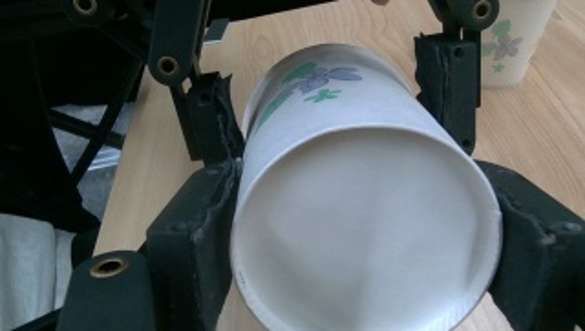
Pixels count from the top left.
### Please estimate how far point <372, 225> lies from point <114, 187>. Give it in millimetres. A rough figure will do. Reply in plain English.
The distance is about 275 mm.

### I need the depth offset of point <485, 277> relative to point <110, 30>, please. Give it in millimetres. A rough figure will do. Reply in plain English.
Roughly -26 mm.

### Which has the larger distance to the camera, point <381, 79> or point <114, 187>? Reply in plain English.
I think point <114, 187>.

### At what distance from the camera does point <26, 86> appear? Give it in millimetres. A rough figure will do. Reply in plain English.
That's 377 mm.

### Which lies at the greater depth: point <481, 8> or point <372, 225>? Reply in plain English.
Point <481, 8> is further.

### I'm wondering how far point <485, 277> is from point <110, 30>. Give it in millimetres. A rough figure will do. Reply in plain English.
About 103 mm.

